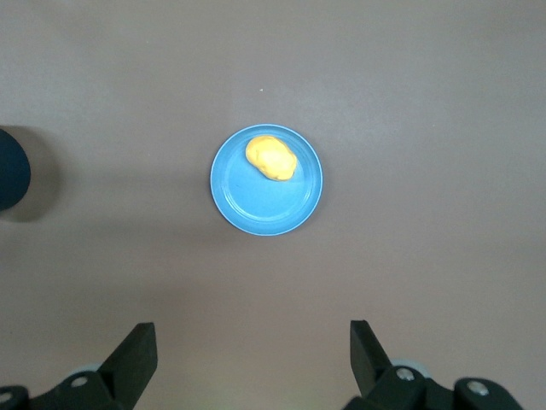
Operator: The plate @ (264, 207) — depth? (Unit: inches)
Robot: ~23.8 inches
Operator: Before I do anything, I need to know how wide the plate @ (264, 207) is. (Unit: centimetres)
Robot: ~19.6 centimetres
